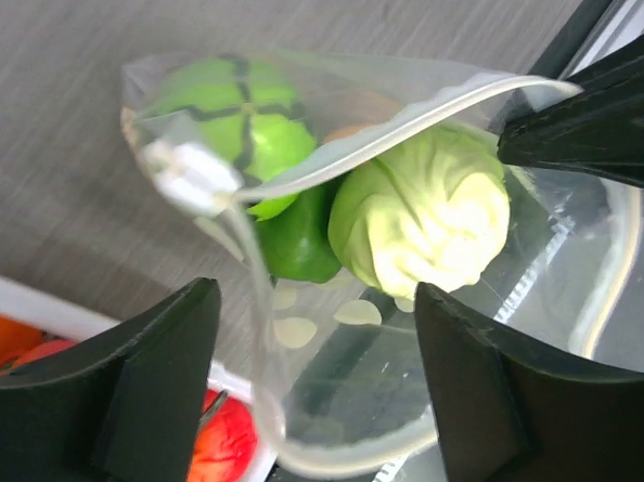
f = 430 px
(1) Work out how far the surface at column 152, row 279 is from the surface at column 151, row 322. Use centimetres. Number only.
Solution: 24.7
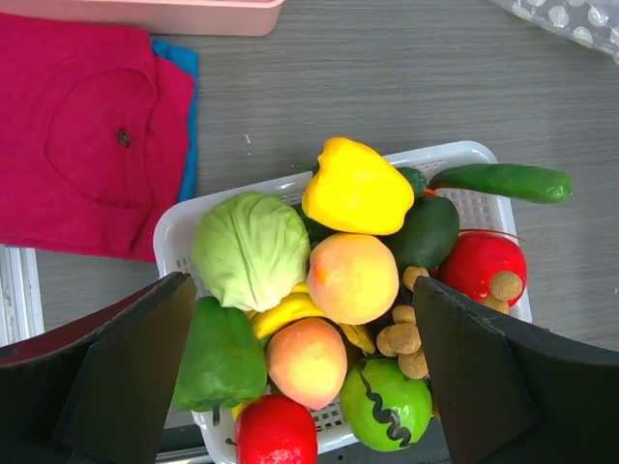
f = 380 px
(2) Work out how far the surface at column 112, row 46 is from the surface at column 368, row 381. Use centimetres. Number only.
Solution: 40.5
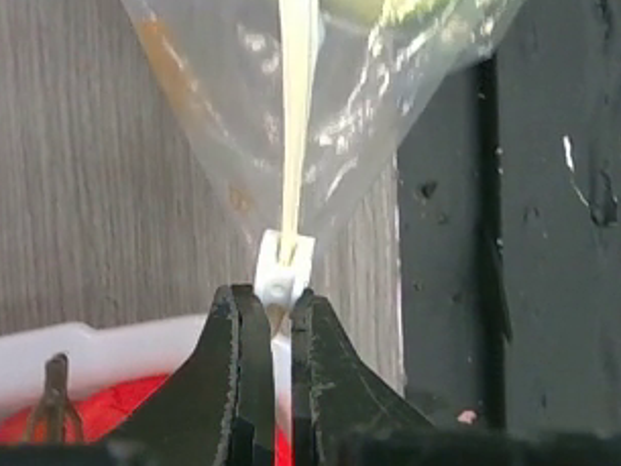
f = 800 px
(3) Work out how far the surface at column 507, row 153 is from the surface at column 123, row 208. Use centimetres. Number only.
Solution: 15.7
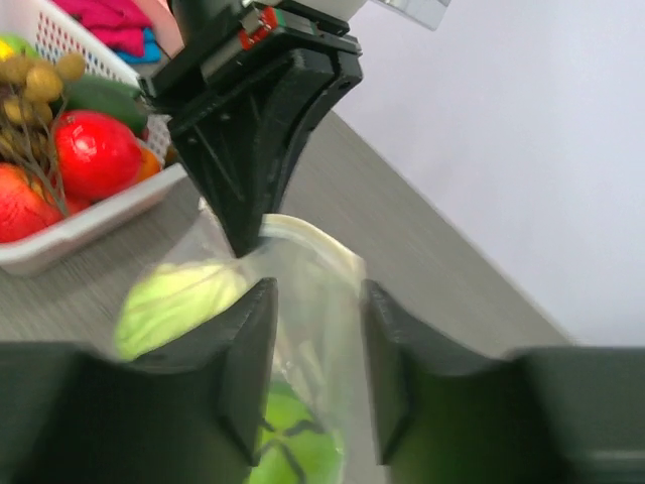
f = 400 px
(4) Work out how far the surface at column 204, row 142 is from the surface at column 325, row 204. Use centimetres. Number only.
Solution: 43.8
